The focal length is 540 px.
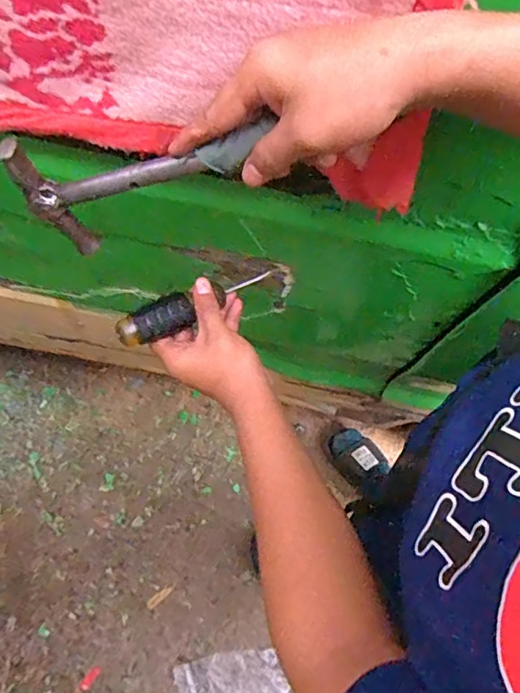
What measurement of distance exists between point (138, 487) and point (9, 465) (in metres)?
0.304

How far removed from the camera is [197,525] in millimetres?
1258

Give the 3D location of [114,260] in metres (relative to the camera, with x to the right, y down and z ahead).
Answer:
(-0.165, -0.098, 0.611)

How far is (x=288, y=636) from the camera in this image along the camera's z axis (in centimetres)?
35.0

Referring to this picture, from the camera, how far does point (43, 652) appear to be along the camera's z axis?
1.139m

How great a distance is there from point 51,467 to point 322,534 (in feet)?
3.405

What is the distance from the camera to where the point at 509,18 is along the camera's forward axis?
266mm

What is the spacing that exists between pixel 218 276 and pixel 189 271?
33 mm

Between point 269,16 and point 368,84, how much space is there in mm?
90

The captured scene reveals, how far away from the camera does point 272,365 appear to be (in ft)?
2.819

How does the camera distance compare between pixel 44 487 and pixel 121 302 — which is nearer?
pixel 121 302

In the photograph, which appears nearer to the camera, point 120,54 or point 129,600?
point 120,54

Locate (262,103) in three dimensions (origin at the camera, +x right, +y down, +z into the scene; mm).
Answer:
(1, -136, 301)

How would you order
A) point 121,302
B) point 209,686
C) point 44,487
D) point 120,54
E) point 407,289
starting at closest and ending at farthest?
point 120,54
point 407,289
point 121,302
point 209,686
point 44,487

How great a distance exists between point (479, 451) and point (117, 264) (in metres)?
0.445

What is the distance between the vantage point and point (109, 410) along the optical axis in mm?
1321

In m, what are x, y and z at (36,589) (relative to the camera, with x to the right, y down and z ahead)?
(-0.490, 0.534, 1.184)

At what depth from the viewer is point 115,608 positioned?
118.4 cm

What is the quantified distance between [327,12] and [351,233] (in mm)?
201

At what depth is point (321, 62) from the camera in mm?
278

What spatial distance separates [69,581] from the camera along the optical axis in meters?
1.197

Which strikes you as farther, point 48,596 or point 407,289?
point 48,596

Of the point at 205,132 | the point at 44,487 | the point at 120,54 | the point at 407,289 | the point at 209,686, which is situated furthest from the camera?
the point at 44,487
